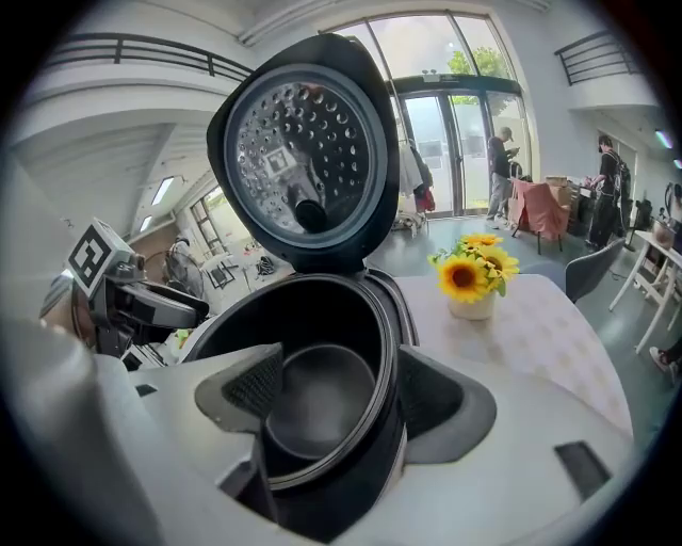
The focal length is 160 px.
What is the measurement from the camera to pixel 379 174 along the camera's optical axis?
0.139 m

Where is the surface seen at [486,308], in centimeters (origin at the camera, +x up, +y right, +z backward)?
(-7.8, 28.5, -24.9)

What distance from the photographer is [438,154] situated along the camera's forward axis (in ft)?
7.348

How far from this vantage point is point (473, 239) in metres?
0.272

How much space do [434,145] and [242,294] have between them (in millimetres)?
4537

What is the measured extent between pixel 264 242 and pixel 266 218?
4.3 centimetres

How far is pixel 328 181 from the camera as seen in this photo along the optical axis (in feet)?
0.582

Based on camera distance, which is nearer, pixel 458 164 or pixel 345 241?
pixel 345 241

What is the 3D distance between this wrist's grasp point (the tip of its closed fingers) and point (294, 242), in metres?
0.175

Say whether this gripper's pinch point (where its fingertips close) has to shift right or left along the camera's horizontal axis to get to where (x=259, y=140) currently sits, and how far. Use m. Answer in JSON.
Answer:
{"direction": "left", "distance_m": 0.095}

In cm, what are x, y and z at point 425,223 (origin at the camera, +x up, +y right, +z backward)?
(78.8, 145.2, -253.7)

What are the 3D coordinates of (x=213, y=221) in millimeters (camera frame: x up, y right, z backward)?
(1498, -3988, -4158)

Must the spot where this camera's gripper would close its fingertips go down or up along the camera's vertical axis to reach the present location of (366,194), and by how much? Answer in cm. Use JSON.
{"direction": "up", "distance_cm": 13.4}

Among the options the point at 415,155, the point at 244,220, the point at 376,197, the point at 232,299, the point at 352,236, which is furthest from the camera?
the point at 232,299

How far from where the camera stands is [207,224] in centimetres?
428.1

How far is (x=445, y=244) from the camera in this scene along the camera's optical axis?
200.5 centimetres

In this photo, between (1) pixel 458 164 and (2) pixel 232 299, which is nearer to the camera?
(1) pixel 458 164

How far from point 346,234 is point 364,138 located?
11.0 centimetres

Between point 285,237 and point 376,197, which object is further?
point 285,237

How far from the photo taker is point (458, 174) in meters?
2.301

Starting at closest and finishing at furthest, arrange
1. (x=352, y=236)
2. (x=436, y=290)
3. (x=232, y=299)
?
(x=352, y=236) → (x=436, y=290) → (x=232, y=299)

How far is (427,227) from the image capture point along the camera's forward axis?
252.4 centimetres

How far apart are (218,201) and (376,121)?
536.1 cm

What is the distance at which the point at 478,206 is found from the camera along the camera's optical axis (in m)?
2.467

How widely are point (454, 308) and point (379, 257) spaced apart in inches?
74.96

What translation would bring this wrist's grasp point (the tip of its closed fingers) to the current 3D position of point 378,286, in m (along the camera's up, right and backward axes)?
(0.031, 0.055, -0.094)

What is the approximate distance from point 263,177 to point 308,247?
0.120 metres
